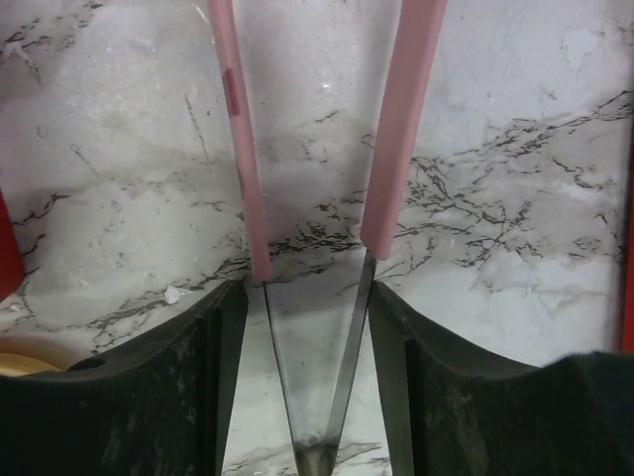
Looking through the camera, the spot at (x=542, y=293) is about 18.0 centimetres away.
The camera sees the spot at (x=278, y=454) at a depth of 18.9 centimetres.
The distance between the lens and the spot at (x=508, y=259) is 17.0 centimetres.
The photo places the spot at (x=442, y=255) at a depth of 16.4 centimetres.
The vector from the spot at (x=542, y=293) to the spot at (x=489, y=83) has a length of 10.0 centimetres.
